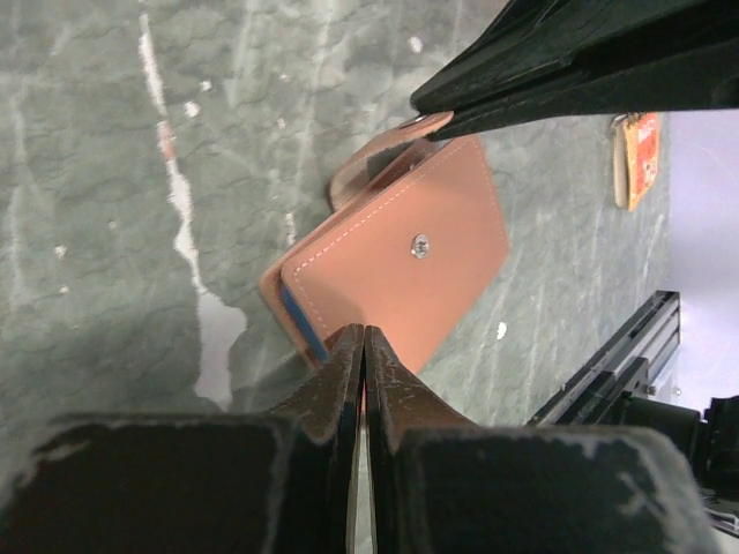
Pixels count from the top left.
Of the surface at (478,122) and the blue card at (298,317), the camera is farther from the blue card at (298,317).
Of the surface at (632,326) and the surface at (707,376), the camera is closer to the surface at (632,326).
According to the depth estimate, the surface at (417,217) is 17.2 centimetres from the camera.
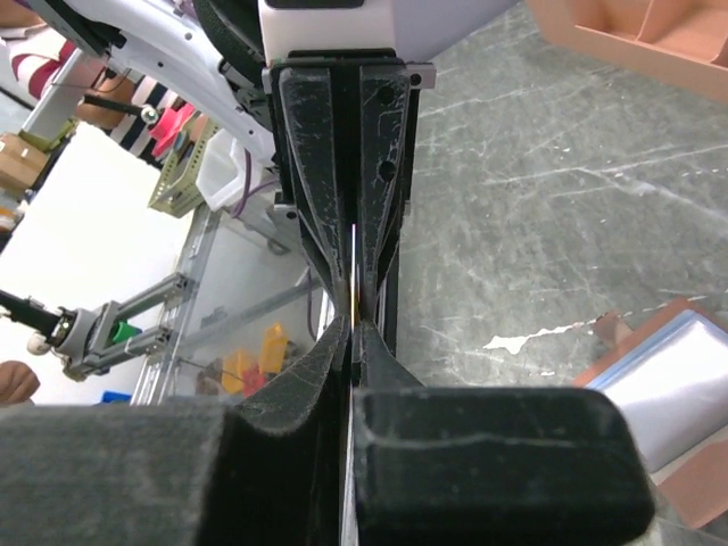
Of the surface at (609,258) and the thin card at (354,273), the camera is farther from the surface at (609,258).
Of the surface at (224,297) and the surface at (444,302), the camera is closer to the surface at (444,302).
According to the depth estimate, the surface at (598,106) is 45.8 centimetres from the camera.
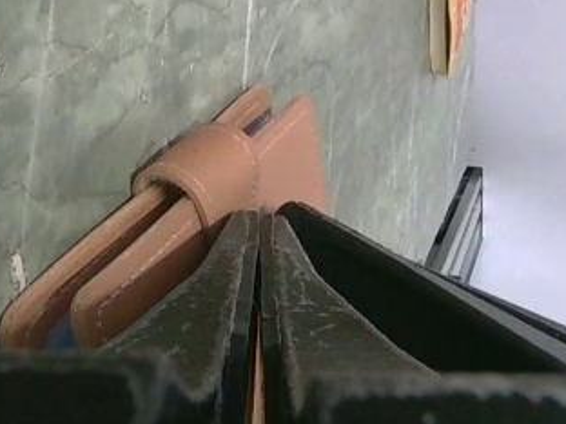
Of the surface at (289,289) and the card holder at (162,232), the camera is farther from the card holder at (162,232).
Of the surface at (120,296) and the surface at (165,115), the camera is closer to the surface at (120,296).
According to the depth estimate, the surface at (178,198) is 14.4 centimetres from the camera.
